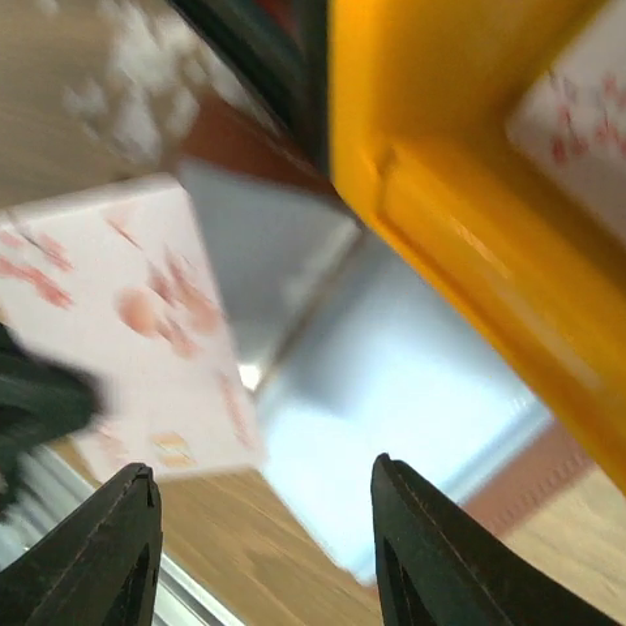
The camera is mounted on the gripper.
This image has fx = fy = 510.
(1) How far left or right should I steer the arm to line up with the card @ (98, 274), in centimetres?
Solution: Left by 4 centimetres.
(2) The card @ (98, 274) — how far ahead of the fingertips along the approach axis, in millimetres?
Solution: 39 millimetres.
